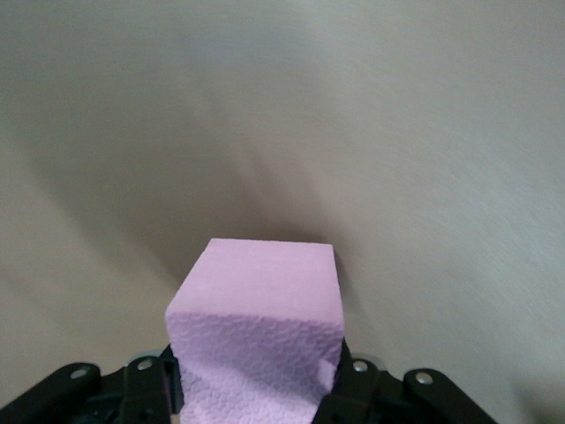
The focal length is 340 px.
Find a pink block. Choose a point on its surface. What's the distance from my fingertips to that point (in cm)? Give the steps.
Where the fingertips would meet: at (263, 345), depth ≈ 16.4 cm
Pink block: at (256, 314), depth ≈ 11.0 cm
Ahead = object depth − fingertip depth = 11.0 − 16.4 = -5.4 cm
Right of the fingertips ≈ 0.1 cm
Down from the fingertips ≈ -3.1 cm
Straight-line distance = √(ahead² + right² + down²) = √((-5.4)² + 0.1² + (-3.1)²) = 6.2 cm
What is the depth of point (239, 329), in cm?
11.1
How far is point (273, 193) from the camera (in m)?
0.173
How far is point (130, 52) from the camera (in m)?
0.169
